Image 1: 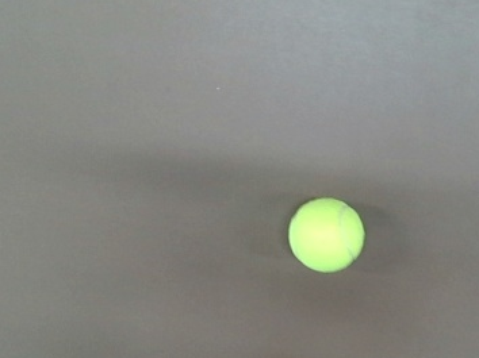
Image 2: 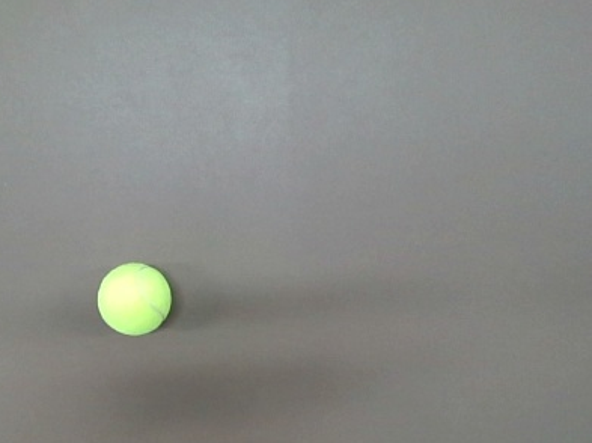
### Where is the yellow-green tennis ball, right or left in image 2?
Left

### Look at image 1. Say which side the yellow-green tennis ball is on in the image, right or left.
Right

